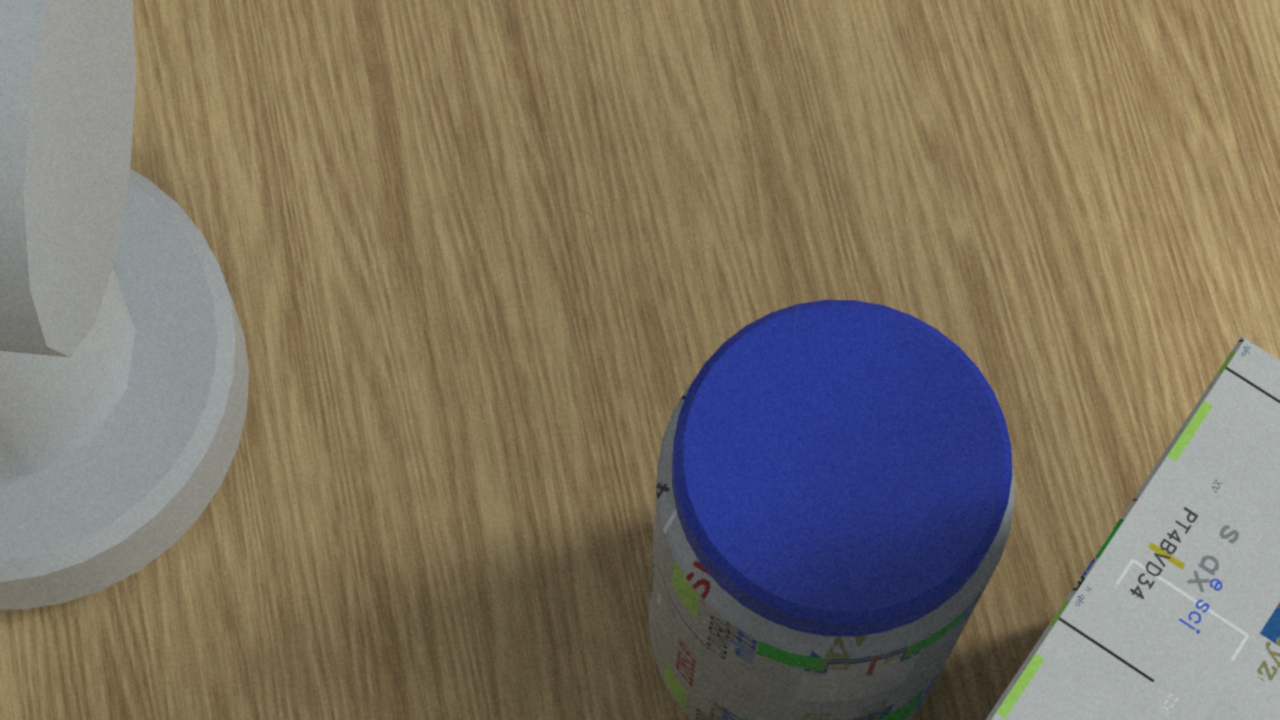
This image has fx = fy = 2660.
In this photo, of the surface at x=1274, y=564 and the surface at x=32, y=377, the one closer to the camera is the surface at x=1274, y=564.
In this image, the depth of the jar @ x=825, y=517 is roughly 536 millimeters.
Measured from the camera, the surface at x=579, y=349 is 700 millimeters away.
